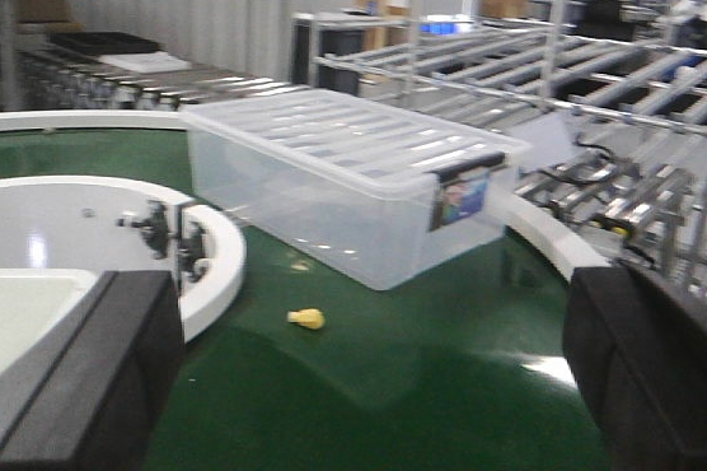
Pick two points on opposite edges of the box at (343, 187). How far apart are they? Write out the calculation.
Physical size ≈ 61.4 cm
Opposite edges: (190, 147), (502, 229)
Apparent size = sqrt((502 - 190)^2 + (229 - 147)^2) = 323 px
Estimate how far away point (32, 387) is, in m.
0.086
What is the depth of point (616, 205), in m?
1.488
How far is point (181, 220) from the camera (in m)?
1.096
